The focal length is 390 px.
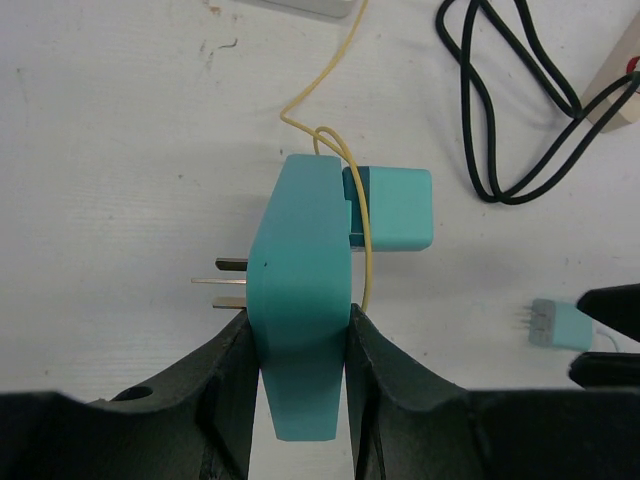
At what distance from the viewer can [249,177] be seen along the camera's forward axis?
29.7 cm

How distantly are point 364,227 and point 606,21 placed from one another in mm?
413

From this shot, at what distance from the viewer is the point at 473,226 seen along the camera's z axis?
1.136ft

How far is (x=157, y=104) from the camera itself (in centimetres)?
28.2

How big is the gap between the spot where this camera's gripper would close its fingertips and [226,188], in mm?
172

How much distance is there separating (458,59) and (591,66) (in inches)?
6.23

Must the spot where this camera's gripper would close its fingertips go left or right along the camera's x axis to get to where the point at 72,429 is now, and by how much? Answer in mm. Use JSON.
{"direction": "left", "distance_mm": 17}

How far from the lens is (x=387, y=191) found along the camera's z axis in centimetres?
18.9

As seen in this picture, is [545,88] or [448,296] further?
[545,88]

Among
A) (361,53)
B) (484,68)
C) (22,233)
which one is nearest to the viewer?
(22,233)

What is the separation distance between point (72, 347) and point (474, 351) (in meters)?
0.313

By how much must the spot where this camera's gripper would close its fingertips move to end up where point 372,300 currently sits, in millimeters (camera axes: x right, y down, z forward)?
(46, 22, 170)

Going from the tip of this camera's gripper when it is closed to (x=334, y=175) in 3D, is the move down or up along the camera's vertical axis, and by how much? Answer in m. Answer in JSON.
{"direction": "up", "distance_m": 0.056}

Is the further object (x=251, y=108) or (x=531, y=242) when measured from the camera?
(x=531, y=242)

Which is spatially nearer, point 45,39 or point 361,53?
point 45,39

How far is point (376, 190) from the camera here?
18.9cm

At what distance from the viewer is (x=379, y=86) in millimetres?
329

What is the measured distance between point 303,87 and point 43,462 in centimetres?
31.3

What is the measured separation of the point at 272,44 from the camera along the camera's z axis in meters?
0.307

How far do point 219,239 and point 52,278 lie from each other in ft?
0.369

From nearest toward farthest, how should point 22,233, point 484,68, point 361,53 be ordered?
point 22,233, point 361,53, point 484,68

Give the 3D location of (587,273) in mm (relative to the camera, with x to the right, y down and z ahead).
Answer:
(255, 30, 377)

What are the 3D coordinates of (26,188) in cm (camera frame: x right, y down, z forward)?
(-20.1, -3.7, 25.8)

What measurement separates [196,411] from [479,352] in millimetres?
325

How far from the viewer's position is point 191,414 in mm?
62

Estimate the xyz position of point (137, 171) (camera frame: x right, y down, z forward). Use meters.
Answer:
(-0.135, -0.051, 0.277)

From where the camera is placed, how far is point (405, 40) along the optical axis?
338 millimetres
